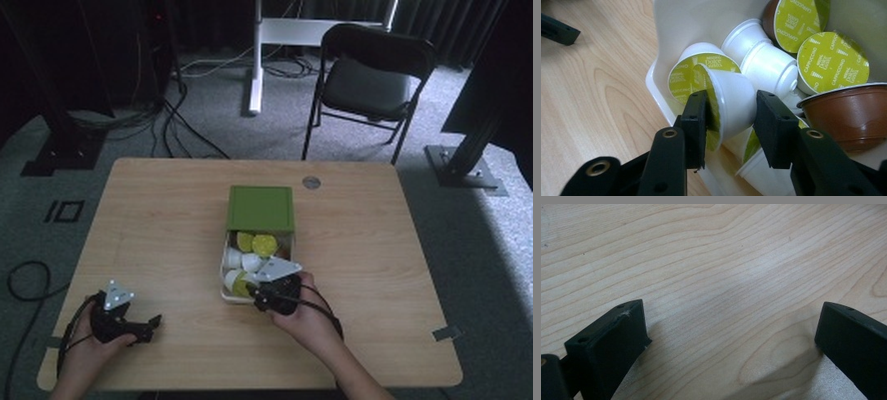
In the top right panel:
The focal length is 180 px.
1. What's the range from the camera to the point at x=643, y=125?
16.6 cm
2. how far away is the box located at x=663, y=24 from the camera in this shot
10.3 cm
3. Can you tell me which is farther away, the point at x=693, y=165 or the point at x=843, y=115?
The point at x=843, y=115
4. Tell me the distance between the point at x=700, y=179 and the box located at x=663, y=24.
12.2 cm
